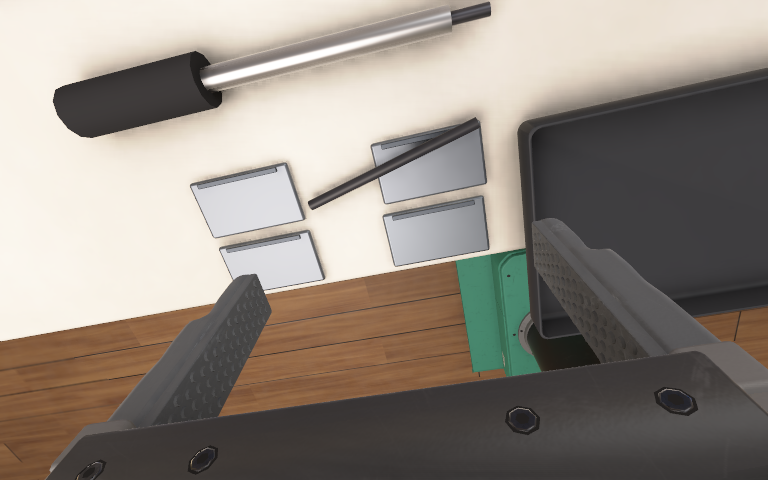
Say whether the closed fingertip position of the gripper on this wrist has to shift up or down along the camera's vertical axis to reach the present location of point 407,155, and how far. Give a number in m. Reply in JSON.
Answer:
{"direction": "up", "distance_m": 0.086}

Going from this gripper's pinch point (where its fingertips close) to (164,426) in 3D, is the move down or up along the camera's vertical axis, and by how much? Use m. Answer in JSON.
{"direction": "down", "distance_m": 0.022}

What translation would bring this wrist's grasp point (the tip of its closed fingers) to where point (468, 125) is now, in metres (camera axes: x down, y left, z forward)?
(-0.108, -0.067, 0.161)

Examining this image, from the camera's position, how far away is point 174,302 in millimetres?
424

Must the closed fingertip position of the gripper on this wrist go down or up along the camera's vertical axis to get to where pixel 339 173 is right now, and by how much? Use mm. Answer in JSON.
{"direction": "up", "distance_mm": 75}

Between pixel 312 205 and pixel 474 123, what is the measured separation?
0.163m

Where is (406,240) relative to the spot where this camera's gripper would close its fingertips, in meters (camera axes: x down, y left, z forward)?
(-0.011, -0.019, 0.224)

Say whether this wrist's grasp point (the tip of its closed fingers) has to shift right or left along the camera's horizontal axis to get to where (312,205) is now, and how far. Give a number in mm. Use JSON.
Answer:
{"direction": "left", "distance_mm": 72}

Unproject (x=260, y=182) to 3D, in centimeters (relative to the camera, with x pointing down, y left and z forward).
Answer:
(-5.5, 11.7, 35.5)

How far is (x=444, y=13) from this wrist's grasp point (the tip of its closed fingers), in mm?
220

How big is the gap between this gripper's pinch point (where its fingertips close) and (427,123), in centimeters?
21.8

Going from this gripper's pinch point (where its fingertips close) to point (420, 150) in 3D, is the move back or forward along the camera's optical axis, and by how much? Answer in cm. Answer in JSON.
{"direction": "forward", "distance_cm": 17.3}

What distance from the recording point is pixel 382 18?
0.300 metres

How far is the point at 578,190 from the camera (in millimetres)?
351

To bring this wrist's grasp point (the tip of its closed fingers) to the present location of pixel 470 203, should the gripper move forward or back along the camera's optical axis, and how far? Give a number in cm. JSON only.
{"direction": "forward", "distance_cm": 20.2}

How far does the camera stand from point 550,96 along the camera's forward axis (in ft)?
1.053

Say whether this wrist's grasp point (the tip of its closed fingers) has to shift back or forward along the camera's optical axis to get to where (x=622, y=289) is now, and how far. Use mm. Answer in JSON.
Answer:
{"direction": "back", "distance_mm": 59}

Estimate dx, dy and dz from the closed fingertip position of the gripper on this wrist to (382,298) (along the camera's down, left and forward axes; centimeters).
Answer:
(19.1, 0.9, 114.2)
